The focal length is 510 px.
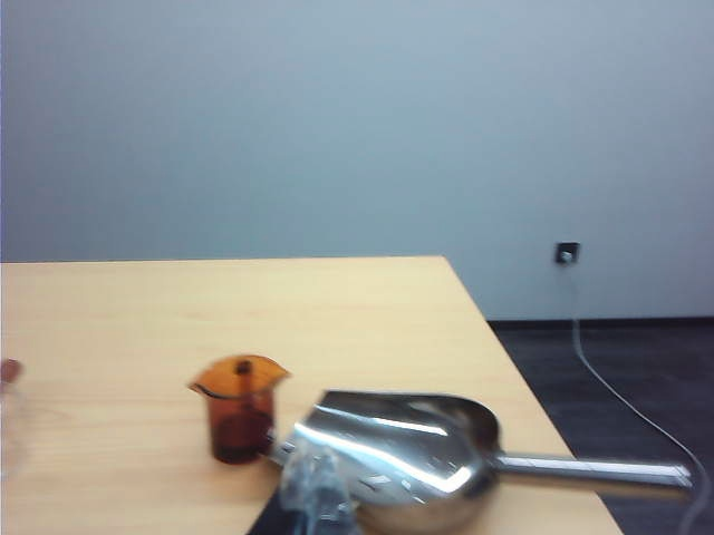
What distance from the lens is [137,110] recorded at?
166.3 cm

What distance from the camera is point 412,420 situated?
382 mm

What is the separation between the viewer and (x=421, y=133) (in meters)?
1.80

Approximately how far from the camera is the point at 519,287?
2106mm

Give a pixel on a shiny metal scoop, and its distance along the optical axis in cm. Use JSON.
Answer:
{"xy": [403, 456], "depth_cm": 35.5}

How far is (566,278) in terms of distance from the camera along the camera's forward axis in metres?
2.10

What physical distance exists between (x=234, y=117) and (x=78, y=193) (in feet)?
1.98

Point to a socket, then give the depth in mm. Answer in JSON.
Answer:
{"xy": [569, 254], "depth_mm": 2059}

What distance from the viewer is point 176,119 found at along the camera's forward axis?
5.536ft

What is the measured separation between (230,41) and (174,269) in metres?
1.14

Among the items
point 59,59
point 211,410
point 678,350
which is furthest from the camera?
point 678,350

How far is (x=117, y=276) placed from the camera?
27.82 inches

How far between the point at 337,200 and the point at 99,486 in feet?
5.12

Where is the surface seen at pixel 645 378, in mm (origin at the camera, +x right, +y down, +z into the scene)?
(1037, 414, 1876)

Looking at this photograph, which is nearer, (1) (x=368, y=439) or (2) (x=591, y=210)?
(1) (x=368, y=439)

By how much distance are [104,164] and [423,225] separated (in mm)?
1143

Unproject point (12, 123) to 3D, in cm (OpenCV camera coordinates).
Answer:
(-113.3, -46.2, 164.2)

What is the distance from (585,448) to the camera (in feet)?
5.01

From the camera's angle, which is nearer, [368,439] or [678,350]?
[368,439]
